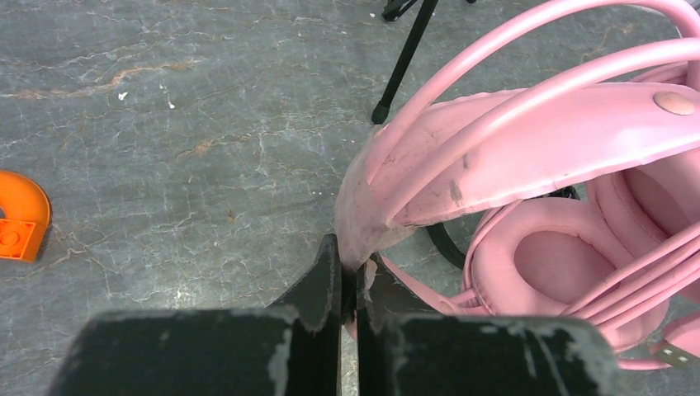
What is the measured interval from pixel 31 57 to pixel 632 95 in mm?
490

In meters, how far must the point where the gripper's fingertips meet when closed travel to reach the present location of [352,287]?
0.057

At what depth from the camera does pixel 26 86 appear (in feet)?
1.135

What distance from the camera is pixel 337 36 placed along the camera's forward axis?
0.461 meters

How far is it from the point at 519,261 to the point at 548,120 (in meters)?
0.117

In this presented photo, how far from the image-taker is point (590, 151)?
0.346 feet

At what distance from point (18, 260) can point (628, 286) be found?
44.1cm

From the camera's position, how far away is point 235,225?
0.368 meters

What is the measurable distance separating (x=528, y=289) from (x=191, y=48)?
0.414m

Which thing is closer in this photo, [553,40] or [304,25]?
[304,25]

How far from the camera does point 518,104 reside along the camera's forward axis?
9.1cm

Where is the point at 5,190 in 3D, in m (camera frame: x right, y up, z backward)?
(-0.304, 0.008, -0.308)

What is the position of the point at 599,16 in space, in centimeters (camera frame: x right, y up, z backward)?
(43.5, 32.6, -63.0)

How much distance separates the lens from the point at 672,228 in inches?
5.61

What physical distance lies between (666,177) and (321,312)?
14.8cm

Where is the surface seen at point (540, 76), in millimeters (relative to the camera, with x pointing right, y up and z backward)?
(286, 190, -549)

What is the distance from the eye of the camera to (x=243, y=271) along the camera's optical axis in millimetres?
358

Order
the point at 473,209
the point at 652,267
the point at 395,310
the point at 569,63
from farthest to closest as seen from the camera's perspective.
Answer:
the point at 569,63
the point at 652,267
the point at 473,209
the point at 395,310

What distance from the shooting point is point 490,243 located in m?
0.215

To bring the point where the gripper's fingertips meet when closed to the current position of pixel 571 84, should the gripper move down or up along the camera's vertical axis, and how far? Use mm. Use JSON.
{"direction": "up", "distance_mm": 48}

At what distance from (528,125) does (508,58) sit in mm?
501

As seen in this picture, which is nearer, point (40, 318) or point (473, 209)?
point (473, 209)

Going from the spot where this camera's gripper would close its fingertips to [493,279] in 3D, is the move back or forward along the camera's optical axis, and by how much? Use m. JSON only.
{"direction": "forward", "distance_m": 0.059}

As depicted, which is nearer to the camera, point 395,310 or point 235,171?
point 395,310

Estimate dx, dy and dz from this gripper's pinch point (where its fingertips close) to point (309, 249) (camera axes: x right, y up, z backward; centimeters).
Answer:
(-4.7, -3.6, -23.3)

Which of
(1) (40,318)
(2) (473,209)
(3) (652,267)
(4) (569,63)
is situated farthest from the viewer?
(4) (569,63)

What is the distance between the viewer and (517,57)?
545 millimetres
